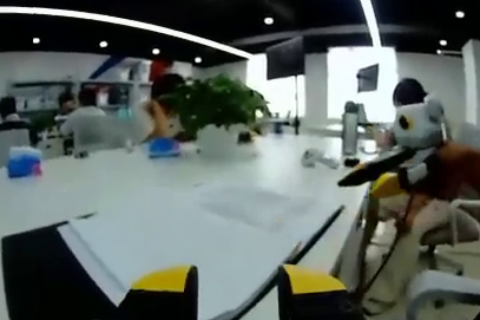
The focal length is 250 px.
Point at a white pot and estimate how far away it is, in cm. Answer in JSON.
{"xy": [217, 141], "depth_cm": 89.9}
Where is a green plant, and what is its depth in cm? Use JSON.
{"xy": [219, 99], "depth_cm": 81.2}
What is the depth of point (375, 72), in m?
2.416
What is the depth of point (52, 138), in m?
2.367
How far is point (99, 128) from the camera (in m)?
2.329
